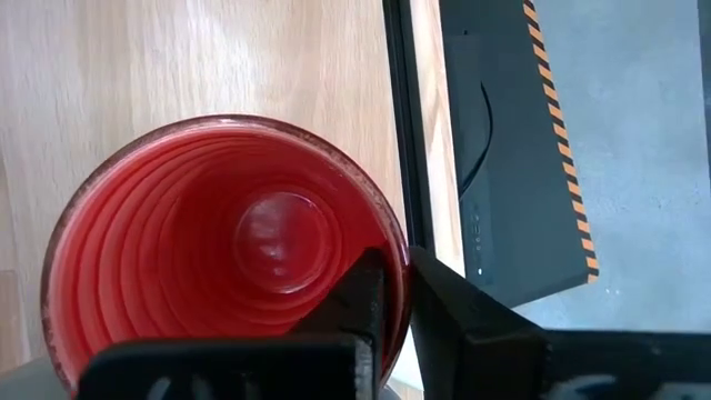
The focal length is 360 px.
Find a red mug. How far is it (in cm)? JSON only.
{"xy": [220, 221], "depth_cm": 14.1}
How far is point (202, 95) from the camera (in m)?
0.185
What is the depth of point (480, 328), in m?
0.061
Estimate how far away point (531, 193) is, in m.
1.062
